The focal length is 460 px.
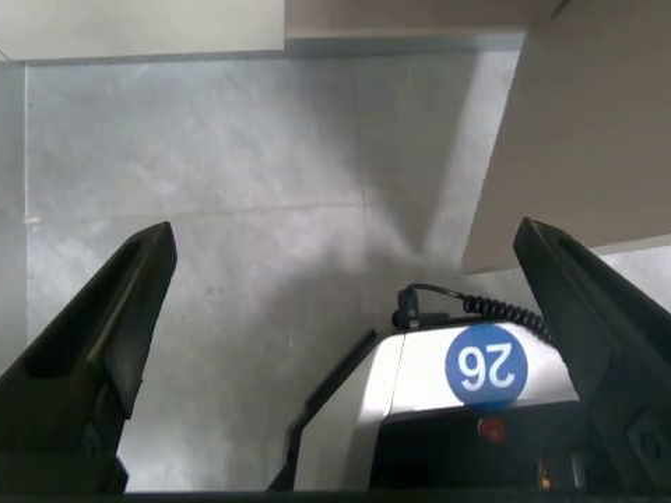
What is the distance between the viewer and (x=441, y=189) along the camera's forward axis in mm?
800

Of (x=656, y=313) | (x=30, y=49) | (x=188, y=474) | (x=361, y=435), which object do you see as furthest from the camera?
(x=188, y=474)

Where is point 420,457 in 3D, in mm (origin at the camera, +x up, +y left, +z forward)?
(-230, -93, 507)

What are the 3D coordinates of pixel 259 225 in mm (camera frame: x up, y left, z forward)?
(43, 127, 752)

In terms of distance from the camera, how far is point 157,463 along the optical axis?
0.698 m

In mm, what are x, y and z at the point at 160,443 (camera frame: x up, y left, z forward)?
(-304, 278, 700)

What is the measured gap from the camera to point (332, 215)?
30.26 inches

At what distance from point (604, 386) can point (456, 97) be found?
804mm

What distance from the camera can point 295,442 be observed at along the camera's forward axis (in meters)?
0.509

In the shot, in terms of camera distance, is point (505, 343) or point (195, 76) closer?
point (505, 343)

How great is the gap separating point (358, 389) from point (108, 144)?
570 millimetres

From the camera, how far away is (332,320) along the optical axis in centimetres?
75.1

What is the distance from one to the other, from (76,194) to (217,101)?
27.9 cm

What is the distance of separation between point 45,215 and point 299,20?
1.665 feet

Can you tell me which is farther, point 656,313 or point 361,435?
point 361,435

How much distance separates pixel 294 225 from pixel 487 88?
42.6 centimetres

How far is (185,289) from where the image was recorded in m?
0.725

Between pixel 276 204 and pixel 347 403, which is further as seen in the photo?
pixel 276 204

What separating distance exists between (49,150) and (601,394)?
84.6cm

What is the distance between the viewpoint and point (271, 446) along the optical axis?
0.727 meters

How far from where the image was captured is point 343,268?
76.1 cm

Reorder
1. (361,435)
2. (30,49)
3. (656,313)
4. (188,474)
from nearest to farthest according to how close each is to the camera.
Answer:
(656,313), (361,435), (30,49), (188,474)

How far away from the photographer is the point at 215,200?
2.457ft
